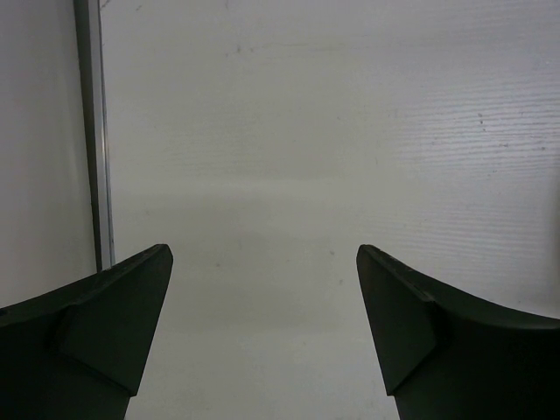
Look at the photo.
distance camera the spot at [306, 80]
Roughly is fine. Roughly 0.26m.
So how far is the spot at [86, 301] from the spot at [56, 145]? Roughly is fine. Roughly 0.32m.
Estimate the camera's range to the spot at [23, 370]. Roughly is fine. Roughly 0.06m.
